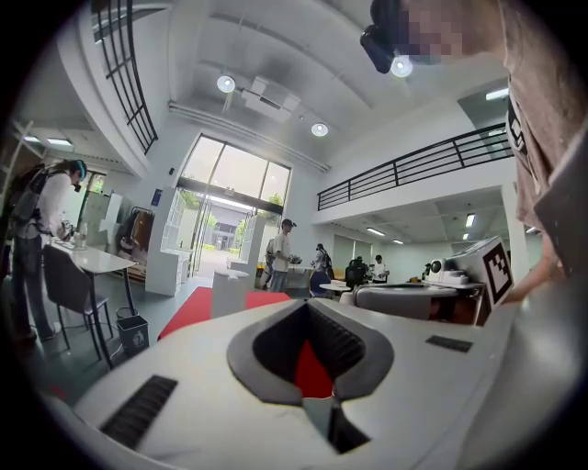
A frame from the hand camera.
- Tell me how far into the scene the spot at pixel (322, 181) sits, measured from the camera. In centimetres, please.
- approximately 498.2 centimetres
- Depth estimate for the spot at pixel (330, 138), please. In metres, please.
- approximately 4.235 metres
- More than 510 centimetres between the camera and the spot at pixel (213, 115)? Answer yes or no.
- no
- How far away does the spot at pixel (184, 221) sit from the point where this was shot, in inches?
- approximately 114.2 inches
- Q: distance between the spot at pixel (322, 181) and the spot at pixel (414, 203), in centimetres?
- approximately 337.4 centimetres
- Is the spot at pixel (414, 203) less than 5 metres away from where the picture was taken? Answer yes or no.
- yes
